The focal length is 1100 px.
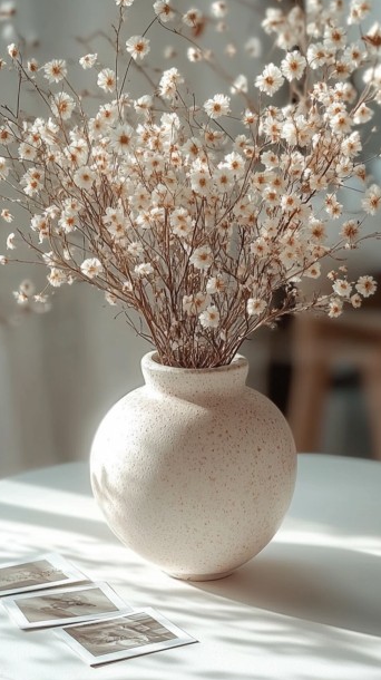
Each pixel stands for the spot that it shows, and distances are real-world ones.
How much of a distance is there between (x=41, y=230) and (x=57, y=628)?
0.41 meters

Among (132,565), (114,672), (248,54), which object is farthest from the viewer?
(248,54)

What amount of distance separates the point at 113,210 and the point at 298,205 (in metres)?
0.19

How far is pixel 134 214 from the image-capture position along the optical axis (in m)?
1.22

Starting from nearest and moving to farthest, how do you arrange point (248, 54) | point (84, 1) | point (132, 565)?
1. point (132, 565)
2. point (84, 1)
3. point (248, 54)

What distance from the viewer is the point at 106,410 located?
205 centimetres

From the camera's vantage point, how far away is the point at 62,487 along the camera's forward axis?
4.99 feet

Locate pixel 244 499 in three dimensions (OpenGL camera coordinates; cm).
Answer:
(6, -17, -116)

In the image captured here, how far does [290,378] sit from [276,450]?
1.33m

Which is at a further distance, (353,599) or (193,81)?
(193,81)

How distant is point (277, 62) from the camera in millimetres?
2394

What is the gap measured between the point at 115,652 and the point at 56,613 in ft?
0.36

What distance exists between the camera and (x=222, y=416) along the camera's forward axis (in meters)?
1.18

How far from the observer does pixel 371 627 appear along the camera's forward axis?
1.11 m

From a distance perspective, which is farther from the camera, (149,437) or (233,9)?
(233,9)

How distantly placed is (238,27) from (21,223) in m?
0.70

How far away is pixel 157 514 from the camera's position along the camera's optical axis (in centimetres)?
116

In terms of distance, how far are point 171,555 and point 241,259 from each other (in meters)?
0.33

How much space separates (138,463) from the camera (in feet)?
3.84

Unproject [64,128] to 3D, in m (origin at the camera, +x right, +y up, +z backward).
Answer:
(-0.14, 0.23, -1.18)

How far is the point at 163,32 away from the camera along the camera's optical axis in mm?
2099

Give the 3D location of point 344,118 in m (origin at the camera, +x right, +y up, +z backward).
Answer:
(0.15, 0.22, -1.09)

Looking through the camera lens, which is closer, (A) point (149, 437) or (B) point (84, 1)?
(A) point (149, 437)
